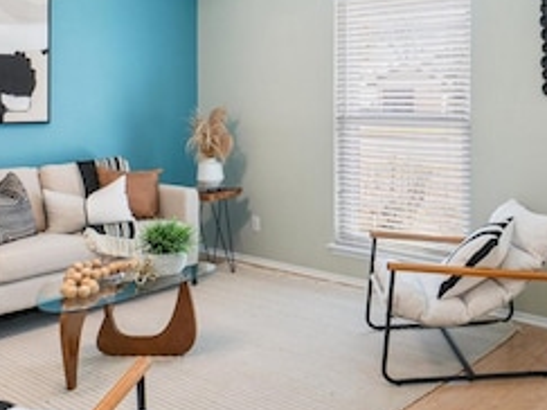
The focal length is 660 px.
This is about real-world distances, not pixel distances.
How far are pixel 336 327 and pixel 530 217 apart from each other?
1334 mm

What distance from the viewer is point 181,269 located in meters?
3.60

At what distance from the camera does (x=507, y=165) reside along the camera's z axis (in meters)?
3.89

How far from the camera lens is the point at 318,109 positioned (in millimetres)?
4984

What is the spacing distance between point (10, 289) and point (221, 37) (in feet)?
8.65

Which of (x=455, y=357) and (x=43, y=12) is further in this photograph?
(x=43, y=12)

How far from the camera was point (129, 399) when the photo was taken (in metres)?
3.23

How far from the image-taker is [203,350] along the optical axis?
3771 mm

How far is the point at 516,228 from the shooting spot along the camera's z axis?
333 cm

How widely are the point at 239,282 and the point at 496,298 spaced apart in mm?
2282

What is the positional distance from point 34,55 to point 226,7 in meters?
1.55

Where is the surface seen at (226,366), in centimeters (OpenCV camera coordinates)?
(-20, 78, 355)

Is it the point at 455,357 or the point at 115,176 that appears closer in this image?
the point at 455,357

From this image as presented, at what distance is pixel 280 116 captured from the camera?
17.3 feet

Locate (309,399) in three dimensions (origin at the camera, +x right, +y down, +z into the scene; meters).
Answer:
(0.19, 0.86, 3.13)

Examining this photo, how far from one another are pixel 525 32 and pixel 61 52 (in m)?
3.33

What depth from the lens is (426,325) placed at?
126 inches

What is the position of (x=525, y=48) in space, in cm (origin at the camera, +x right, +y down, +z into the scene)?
(151, -93, 370)

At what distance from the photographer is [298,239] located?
5240 millimetres

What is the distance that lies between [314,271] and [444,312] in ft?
6.68
